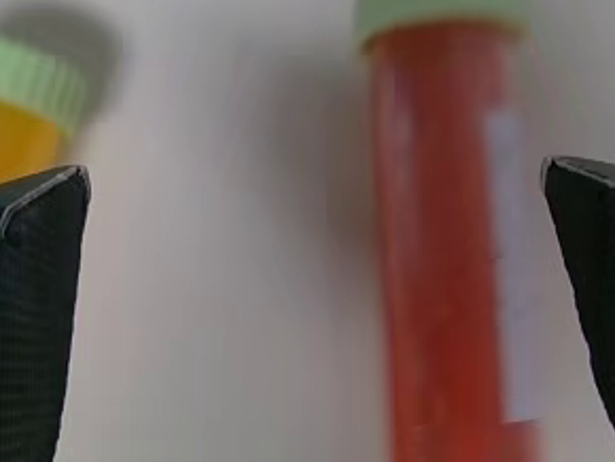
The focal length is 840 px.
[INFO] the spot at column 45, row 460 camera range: 8.3 cm
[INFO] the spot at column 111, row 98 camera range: 18.0 cm
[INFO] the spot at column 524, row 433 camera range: 16.4 cm
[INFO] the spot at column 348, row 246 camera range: 18.1 cm
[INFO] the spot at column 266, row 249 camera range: 18.0 cm
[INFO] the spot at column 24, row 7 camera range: 18.3 cm
